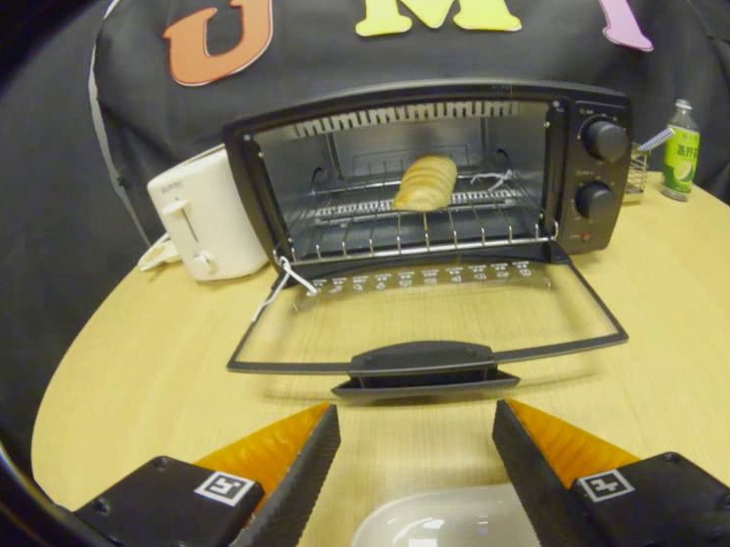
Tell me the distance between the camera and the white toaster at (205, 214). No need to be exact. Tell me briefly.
12 inches from the camera.

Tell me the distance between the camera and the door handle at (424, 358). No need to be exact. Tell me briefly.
7 inches from the camera.

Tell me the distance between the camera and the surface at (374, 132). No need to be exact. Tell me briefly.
16 inches from the camera.

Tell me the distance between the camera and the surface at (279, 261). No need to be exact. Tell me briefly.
11 inches from the camera.

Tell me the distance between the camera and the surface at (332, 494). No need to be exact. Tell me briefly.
6 inches from the camera.

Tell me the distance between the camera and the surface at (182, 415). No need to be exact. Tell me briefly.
8 inches from the camera.

